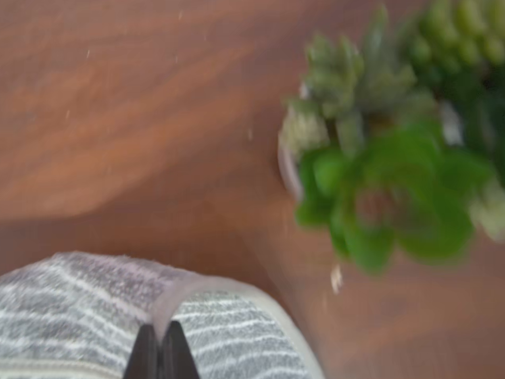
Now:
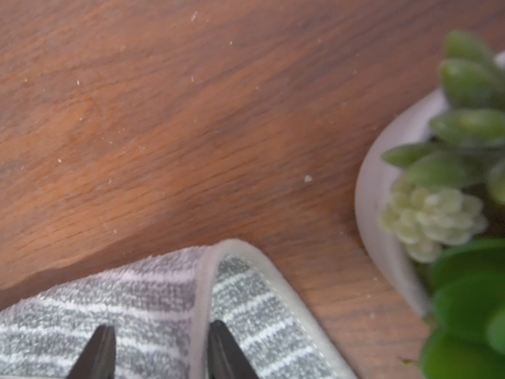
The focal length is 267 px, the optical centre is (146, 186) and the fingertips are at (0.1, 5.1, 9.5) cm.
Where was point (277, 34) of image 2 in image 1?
[236, 35]
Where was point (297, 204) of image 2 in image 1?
[242, 151]
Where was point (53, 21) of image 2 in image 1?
[71, 5]
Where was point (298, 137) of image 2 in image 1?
[245, 106]
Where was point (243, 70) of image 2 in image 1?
[212, 57]
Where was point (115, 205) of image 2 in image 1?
[111, 150]
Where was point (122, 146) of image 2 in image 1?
[120, 105]
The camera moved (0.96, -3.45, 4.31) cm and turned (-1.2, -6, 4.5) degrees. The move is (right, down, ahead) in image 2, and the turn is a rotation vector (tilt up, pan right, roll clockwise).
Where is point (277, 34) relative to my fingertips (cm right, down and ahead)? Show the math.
Match in image 1: (236, 35)
Lens distortion: small
With the camera's turn undone = (236, 35) rotated by (1.2, 6, -4.5) degrees = (256, 13)
Parallax in x = 256 − 277 = -21 px
Pixels from centre = 256 − 146 = 110 px
Depth = (focal length × move right − pixels from centre × move ahead) ÷ parallax = (267 × 0.96 − 110 × 4.31) ÷ (-21) = (256.32 − 474.1) ÷ (-21) = -217.78 ÷ (-21) = 10.4 cm
Right of the camera ≈ 5.1 cm
Down from the camera ≈ -5.5 cm
Offset = (right, down, depth) − fingertips = (5.1, -5.5, 10.4) − (0.1, 5.1, 9.5) = (5.0, -10.6, 0.9) cm
Between the fingers? no
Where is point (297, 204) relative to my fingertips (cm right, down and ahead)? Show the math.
Match in image 1: (242, 151)
Lens distortion: small, but non-square pixels can throw off triangulation
Depth ≈ 11.1 cm
Right of the camera = (x − centre x) × depth ÷ focal length = (297 − 146) × 11.1 ÷ 267 = 6.3 cm
Down from the camera = (y − centre y) × depth ÷ focal length = (204 − 186) × 11.1 ÷ 267 = 0.7 cm
Offset = (right, down, depth) − fingertips = (6.3, 0.7, 11.1) − (0.1, 5.1, 9.5) = (6.2, -4.4, 1.6) cm
Between the fingers? no
